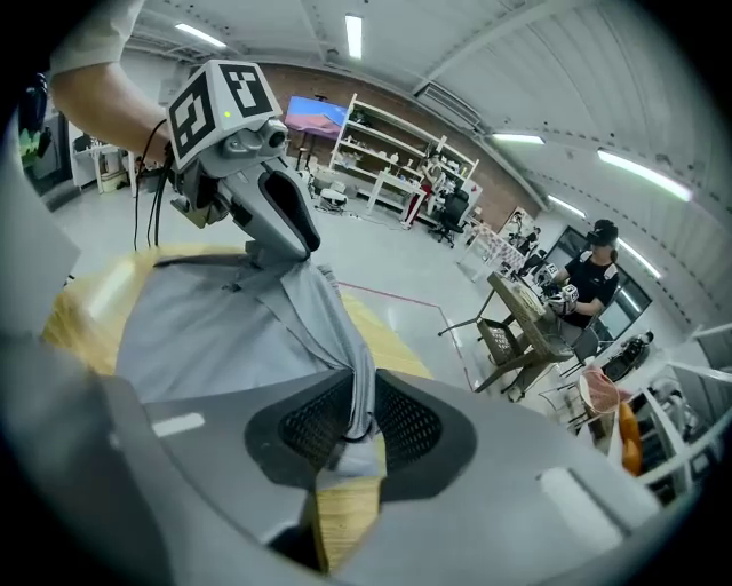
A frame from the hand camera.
Along the viewing direction, how far away is the spot at pixel (493, 160)? I need it in feet. Answer: 10.8
distance from camera to the spot at pixel (366, 192)? I need it in feet. Answer: 11.8
Work out whether the spot at pixel (221, 236) or the spot at pixel (269, 357) is the more distant one. Answer: spot at pixel (221, 236)
What's the difference between how far the spot at pixel (478, 208) is and how far the spot at pixel (359, 243) is from the camera? I need it in feet. Answer: 7.1
How much distance separates the camera from the spot at pixel (211, 361)? I need it in feet. Answer: 0.3
